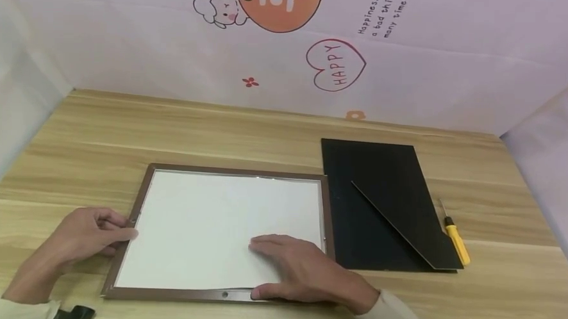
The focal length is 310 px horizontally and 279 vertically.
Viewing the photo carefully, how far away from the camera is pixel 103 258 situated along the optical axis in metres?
0.465

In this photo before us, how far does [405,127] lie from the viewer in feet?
2.343

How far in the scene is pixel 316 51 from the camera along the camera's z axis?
532 mm

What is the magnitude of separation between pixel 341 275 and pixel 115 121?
1.704ft

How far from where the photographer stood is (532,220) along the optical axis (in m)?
0.593

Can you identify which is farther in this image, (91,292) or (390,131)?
(390,131)

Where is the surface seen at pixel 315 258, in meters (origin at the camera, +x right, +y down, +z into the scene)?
(0.042, 0.149, 0.419)

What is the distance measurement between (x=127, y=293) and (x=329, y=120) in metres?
0.517

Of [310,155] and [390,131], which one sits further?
[390,131]

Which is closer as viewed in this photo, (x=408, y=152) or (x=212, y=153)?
(x=212, y=153)

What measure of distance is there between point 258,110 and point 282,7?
26.7cm

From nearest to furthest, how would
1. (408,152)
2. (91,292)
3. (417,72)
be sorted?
1. (91,292)
2. (417,72)
3. (408,152)

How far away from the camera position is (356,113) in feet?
2.259

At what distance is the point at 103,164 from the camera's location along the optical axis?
54.6 centimetres

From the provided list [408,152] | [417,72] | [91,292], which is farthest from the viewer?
[408,152]

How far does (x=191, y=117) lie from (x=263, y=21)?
0.862 feet

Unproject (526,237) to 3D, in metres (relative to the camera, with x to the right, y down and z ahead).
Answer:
(0.448, 0.161, 0.574)

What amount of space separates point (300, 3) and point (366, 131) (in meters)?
0.354

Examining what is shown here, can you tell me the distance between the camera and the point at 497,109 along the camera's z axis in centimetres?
67.5

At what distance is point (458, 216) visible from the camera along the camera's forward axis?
1.921 feet

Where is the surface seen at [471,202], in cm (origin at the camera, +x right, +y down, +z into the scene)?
(36.5, 9.3, 59.9)

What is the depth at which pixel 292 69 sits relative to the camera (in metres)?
0.578

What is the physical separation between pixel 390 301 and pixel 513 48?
48.9 cm
